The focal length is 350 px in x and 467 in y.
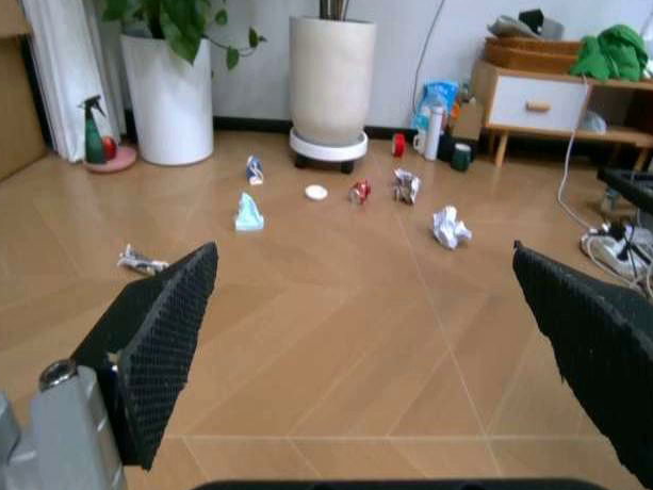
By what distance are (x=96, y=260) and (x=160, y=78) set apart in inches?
27.86

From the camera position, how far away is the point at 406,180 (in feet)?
5.08

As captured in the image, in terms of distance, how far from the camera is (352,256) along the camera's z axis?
3.772 ft

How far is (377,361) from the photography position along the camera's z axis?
2.691 ft

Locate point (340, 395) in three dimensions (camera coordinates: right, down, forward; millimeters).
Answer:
(30, 247, 742)

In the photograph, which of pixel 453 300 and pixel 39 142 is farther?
pixel 39 142

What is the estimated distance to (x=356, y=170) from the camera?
5.594 feet

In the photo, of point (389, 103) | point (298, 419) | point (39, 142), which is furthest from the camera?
point (389, 103)

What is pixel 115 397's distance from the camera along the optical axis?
0.220 ft

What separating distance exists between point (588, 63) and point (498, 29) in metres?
0.50

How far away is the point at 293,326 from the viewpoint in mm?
889

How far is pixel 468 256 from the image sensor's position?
1201 millimetres

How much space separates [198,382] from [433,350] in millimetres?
562

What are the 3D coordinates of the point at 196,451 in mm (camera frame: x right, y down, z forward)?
(-243, 289, 629)

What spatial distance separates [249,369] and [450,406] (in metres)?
0.45

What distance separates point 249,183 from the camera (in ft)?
4.96

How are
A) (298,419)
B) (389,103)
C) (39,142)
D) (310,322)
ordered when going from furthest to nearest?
1. (389,103)
2. (39,142)
3. (310,322)
4. (298,419)

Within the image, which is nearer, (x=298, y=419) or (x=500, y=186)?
(x=298, y=419)

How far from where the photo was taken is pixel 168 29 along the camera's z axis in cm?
133.3

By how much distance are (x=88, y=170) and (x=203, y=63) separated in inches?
24.65

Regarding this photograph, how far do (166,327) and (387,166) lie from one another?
1.77m

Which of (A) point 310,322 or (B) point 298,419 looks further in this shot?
(A) point 310,322

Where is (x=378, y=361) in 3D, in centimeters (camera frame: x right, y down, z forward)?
(12.6, 21.1, 82.1)
